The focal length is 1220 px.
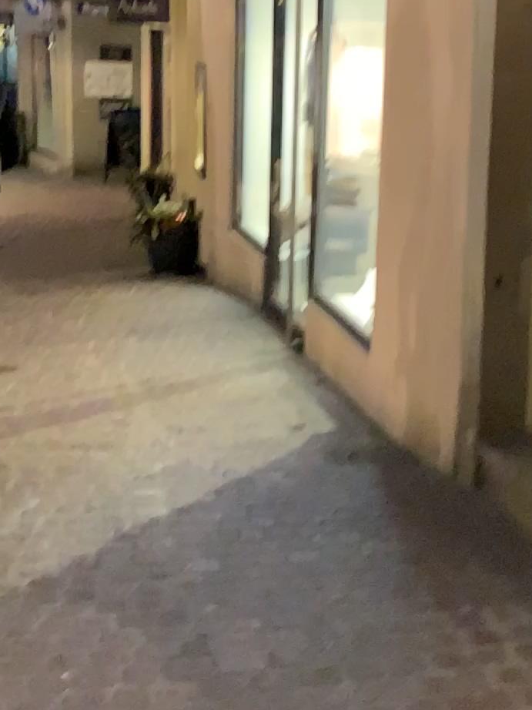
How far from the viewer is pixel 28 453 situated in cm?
464

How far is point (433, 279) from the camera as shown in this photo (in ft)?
14.8

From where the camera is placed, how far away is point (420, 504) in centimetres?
405

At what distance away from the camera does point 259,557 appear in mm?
3603

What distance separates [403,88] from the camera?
15.4 feet

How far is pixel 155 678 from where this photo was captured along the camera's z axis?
290 centimetres

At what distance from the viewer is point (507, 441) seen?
4.33 m

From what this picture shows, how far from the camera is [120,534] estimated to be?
12.5 feet
